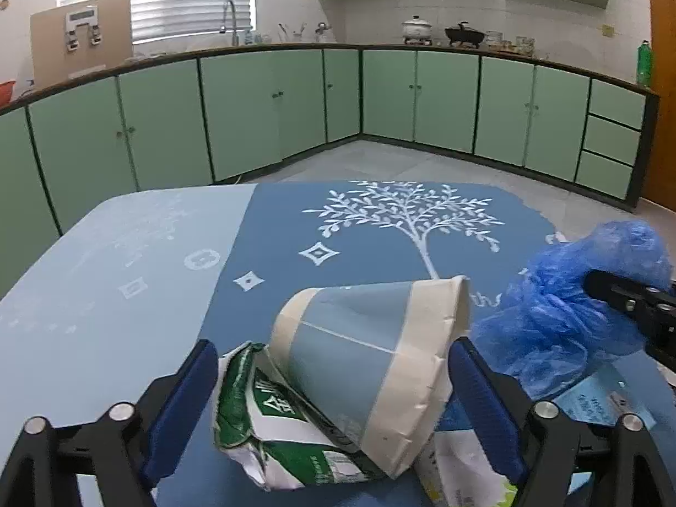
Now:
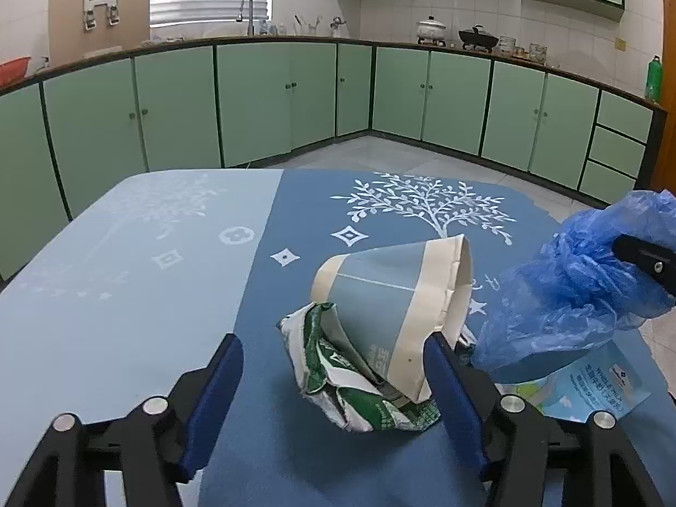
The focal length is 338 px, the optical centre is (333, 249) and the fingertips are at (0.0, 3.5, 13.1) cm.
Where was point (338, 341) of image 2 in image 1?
[279, 383]
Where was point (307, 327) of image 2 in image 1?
[230, 373]
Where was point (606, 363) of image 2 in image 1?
[602, 391]
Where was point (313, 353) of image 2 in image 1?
[238, 401]
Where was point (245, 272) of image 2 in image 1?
[207, 298]
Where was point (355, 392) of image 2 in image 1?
[283, 445]
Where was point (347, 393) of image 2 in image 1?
[273, 447]
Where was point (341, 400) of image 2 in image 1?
[265, 455]
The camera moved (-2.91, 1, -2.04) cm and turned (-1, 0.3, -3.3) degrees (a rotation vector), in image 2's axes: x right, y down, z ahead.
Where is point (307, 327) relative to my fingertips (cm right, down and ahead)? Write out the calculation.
Match in image 1: (230, 373)
Lens distortion: too large to triangulate
Estimated depth ≈ 13.4 cm
Right of the camera = (x − centre x) × depth ÷ focal length = (307 − 333) × 13.4 ÷ 338 = -1.0 cm
Down from the camera = (y − centre y) × depth ÷ focal length = (327 − 249) × 13.4 ÷ 338 = 3.1 cm
Offset = (right, down, depth) − fingertips = (-1.0, 3.1, 13.4) − (0.0, 3.5, 13.1) = (-1.0, -0.4, 0.3) cm
Between the fingers? yes
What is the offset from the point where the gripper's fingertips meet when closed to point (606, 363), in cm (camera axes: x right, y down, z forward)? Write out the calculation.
Match in image 1: (602, 391)
Lens distortion: too large to triangulate
Estimated depth ≈ 14.0 cm
Right of the camera ≈ 15.9 cm
Down from the camera ≈ 6.6 cm
Offset = (right, down, depth) − fingertips = (15.9, 6.6, 14.0) − (0.0, 3.5, 13.1) = (15.9, 3.1, 0.9) cm
Between the fingers? no
